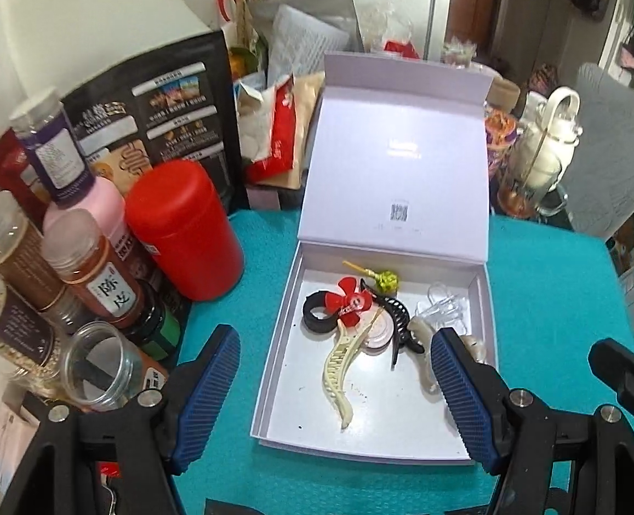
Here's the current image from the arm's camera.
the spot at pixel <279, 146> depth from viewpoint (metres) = 0.414
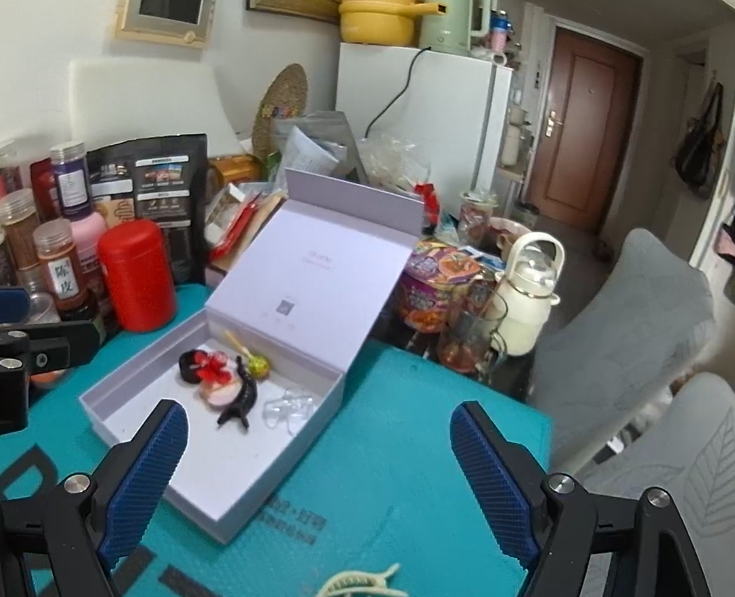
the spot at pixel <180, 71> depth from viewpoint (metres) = 0.597
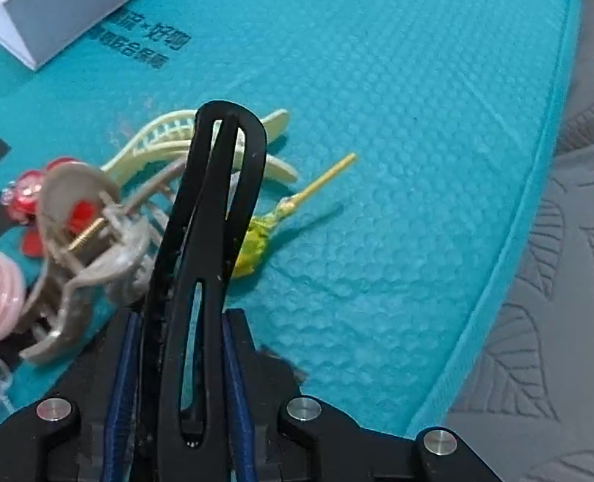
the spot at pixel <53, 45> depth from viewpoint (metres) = 0.235
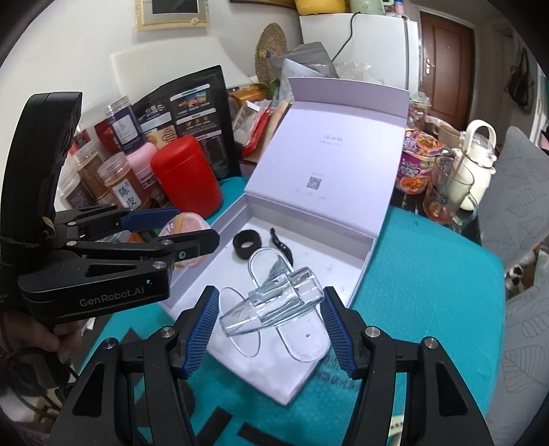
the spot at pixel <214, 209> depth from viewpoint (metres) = 0.406
